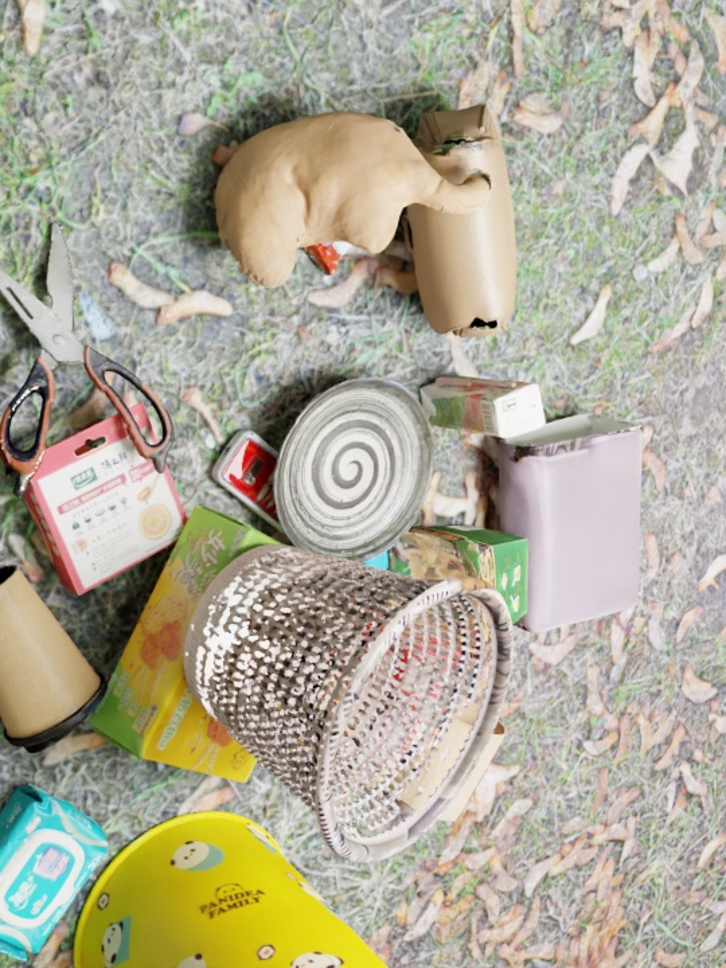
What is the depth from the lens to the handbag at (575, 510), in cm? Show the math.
Opposite edges: (566, 417), (566, 626)
Actual span across the view ≈ 21.2 cm
Span in the image = 626 - 417 = 209 px
Focal length ≈ 1230 px
Depth = focal length · actual span / span in the image = 1230 · 21.2 / 209 = 124.8 cm
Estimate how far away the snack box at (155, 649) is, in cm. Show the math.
Opposite edges: (263, 533), (156, 762)
Actual span across the view ≈ 21.9 cm
Span in the image = √((263 - 156)² + (762 - 533)²) = 253 px
Depth = focal length · actual span / span in the image = 1230 · 21.9 / 253 = 106.5 cm
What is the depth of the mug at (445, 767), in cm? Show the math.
Opposite edges: (499, 711), (407, 823)
Actual span across the view ≈ 14.3 cm
Span in the image = √((499 - 407)² + (823 - 711)²) = 145 px
Depth = focal length · actual span / span in the image = 1230 · 14.3 / 145 = 121.3 cm
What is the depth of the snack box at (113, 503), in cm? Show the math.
Opposite edges: (71, 435), (135, 566)
Actual span across the view ≈ 12.0 cm
Span in the image = √((135 - 71)² + (566 - 435)²) = 146 px
Depth = focal length · actual span / span in the image = 1230 · 12.0 / 146 = 101.1 cm
